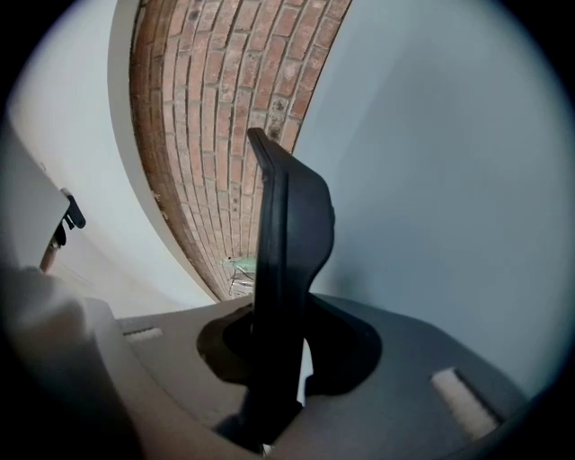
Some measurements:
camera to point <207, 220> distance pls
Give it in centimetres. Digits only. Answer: 72.6
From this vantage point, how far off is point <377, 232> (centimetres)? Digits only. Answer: 9.6
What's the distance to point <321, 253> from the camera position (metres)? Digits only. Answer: 0.083
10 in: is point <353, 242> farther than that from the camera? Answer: no
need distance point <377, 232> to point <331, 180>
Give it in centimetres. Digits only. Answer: 10.6
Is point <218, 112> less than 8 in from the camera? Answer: no
